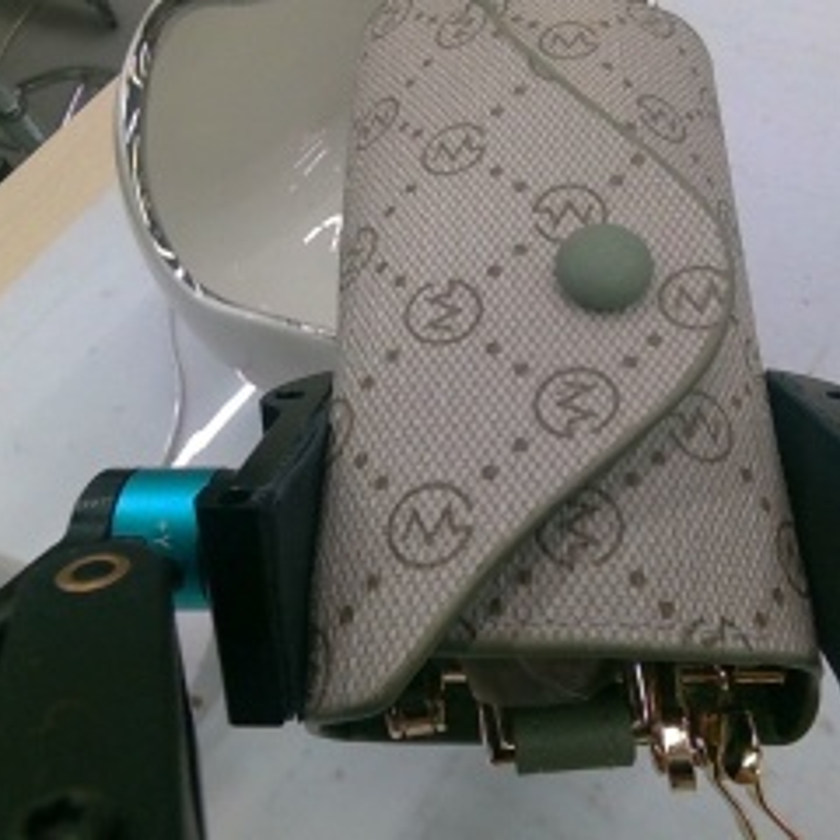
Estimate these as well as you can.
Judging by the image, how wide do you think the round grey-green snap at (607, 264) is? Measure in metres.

0.012 metres

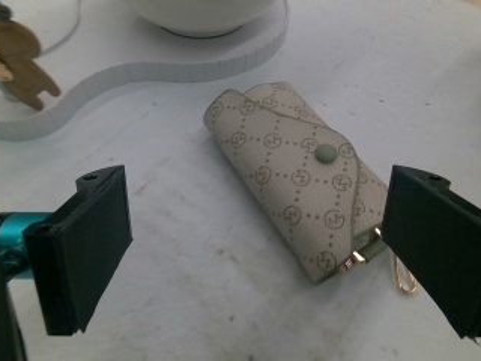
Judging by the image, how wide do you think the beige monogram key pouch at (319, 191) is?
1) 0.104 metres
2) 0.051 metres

2)

